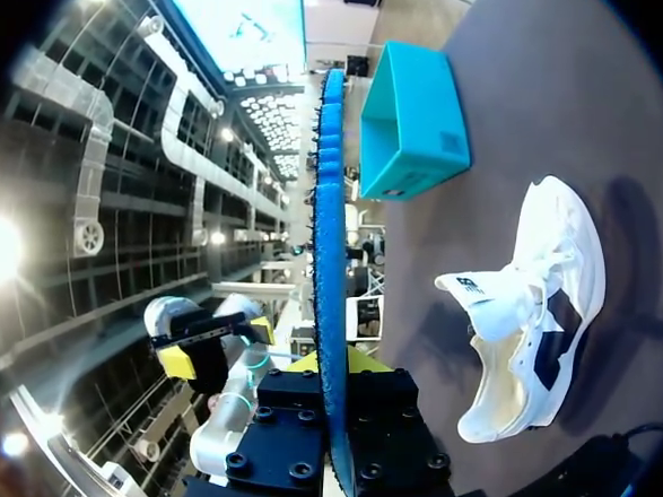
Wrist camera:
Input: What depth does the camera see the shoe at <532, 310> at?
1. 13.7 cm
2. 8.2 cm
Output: 1. 13.7 cm
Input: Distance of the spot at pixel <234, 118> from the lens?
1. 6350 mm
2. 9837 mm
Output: 1. 6350 mm
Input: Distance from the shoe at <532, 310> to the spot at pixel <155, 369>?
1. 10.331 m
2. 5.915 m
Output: 2. 5.915 m
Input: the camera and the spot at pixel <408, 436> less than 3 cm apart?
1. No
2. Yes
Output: 1. No
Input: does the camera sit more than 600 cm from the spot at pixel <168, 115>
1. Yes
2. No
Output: 2. No
